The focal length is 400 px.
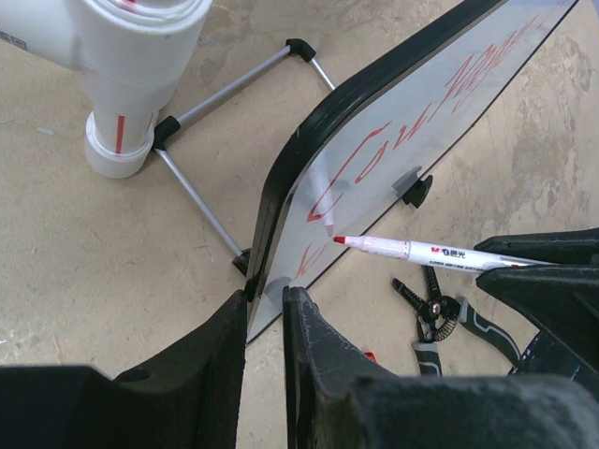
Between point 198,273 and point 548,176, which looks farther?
point 548,176

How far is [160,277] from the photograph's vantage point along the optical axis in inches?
10.06

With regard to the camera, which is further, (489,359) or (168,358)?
(489,359)

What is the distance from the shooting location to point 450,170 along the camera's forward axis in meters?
0.387

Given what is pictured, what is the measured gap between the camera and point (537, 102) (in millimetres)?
469

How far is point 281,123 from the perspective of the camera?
31.1 centimetres

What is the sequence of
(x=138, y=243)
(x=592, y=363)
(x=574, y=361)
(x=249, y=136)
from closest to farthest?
(x=592, y=363) < (x=138, y=243) < (x=249, y=136) < (x=574, y=361)

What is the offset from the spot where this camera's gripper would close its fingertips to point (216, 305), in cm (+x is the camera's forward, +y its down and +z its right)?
(12.2, 2.9, -4.5)

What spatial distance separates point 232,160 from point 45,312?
0.151 meters

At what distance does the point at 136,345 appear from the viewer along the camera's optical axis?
244 mm

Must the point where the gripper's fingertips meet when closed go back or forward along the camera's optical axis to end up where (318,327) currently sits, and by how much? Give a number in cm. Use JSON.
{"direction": "back", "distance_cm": 3.9}

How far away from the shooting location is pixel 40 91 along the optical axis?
0.780ft

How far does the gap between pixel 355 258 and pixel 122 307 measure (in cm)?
17.5

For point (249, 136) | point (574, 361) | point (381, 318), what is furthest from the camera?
point (574, 361)

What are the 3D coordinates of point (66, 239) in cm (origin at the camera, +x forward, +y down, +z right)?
(23.4, 0.9, -13.8)

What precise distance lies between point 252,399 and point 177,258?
10.9 centimetres

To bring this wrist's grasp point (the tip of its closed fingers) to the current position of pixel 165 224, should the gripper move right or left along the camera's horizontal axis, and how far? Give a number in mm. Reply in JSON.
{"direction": "left", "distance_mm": 77}

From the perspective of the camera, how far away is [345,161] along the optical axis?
0.357 feet

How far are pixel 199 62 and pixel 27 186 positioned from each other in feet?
0.460

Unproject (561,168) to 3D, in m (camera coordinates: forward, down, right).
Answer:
(0.474, -0.065, 0.307)

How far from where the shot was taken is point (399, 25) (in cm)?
38.2

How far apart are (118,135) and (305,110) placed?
0.565ft

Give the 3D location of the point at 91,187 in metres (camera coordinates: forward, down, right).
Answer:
(0.244, -0.023, -0.128)

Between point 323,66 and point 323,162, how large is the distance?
268mm

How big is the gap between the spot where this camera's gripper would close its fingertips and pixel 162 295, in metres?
0.133

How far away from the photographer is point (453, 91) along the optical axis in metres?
0.156

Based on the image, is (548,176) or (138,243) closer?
(138,243)
